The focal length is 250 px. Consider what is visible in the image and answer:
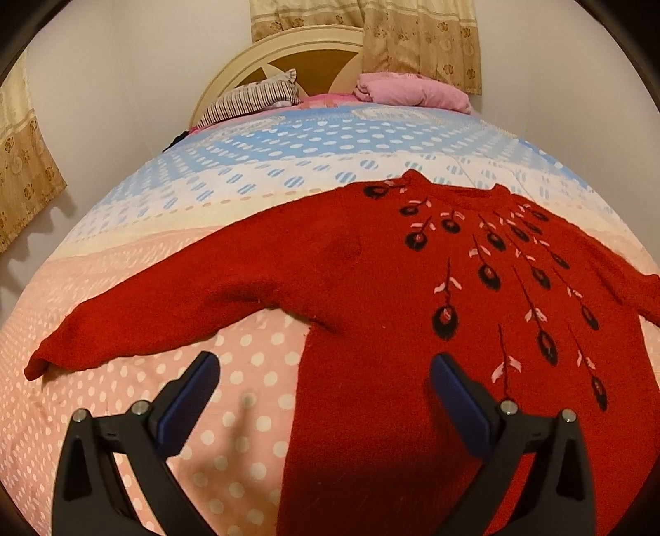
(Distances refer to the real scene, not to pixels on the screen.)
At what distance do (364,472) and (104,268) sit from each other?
0.404 meters

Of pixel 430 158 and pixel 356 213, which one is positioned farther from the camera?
pixel 430 158

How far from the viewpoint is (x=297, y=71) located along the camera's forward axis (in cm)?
118.8

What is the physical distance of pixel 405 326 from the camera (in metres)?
0.155

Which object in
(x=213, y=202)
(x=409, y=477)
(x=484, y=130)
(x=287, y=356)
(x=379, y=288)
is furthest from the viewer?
(x=484, y=130)

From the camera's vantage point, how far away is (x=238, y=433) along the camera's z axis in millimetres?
125

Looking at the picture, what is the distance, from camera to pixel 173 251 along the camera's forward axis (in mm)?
266

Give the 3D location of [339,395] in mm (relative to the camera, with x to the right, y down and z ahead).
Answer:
(9, 63, 132)

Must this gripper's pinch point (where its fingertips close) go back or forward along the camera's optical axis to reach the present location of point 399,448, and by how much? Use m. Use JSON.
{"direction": "back", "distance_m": 0.025}

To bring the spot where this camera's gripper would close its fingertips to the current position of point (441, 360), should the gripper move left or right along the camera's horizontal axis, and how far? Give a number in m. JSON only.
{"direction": "right", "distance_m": 0.052}

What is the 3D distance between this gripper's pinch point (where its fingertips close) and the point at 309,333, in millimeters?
32

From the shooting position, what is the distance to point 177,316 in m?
0.190

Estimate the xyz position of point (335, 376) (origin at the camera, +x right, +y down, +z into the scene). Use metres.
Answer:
(0.008, 0.054, 0.139)

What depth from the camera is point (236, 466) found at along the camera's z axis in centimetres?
11.1

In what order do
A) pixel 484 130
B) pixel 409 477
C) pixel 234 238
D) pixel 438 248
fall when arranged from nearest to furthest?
pixel 409 477 < pixel 438 248 < pixel 234 238 < pixel 484 130

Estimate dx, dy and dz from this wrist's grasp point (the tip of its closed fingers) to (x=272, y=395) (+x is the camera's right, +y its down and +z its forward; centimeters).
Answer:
(-3.0, 3.4, 1.1)

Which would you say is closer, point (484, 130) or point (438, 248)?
point (438, 248)

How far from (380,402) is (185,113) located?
6.946 feet

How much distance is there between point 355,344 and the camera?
149mm

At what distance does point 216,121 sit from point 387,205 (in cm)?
140.2

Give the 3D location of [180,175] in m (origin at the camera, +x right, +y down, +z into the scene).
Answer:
(-0.332, -0.250, 0.490)

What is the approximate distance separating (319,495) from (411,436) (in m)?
0.057

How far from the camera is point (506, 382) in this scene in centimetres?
11.7

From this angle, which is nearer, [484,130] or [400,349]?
[400,349]

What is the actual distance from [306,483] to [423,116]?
1.017 m

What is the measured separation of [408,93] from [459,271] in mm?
1152

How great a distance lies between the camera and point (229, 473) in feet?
0.351
